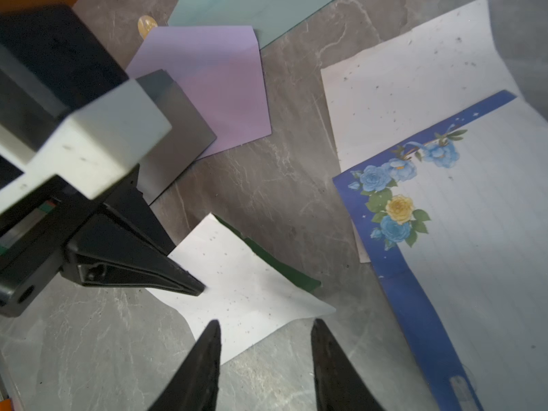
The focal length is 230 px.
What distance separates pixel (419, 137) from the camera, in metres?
0.179 metres
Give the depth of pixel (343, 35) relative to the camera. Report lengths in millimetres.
225 millimetres
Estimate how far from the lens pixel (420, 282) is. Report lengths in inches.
6.1 inches
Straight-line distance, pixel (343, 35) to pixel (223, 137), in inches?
6.0 inches
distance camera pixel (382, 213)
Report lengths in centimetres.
16.9 centimetres
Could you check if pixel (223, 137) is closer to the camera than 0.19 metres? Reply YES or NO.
NO
